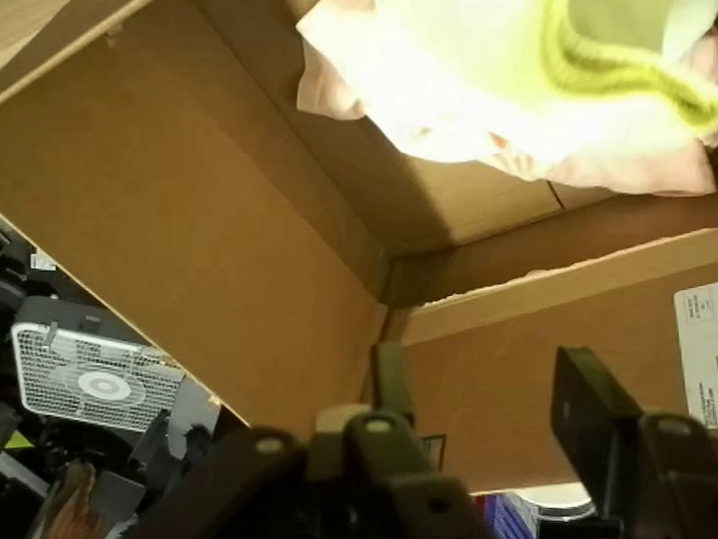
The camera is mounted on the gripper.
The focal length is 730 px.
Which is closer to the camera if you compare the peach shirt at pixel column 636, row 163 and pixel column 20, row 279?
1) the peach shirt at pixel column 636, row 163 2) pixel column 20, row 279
1) the peach shirt at pixel column 636, row 163
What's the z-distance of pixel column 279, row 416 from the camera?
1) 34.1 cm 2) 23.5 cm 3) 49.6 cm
3) 49.6 cm
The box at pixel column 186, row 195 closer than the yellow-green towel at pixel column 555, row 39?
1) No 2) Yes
1) No
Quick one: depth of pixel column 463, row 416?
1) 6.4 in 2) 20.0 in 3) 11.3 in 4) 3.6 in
2) 20.0 in
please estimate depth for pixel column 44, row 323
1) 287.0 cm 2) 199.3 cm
2) 199.3 cm
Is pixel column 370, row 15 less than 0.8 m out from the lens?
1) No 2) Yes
2) Yes
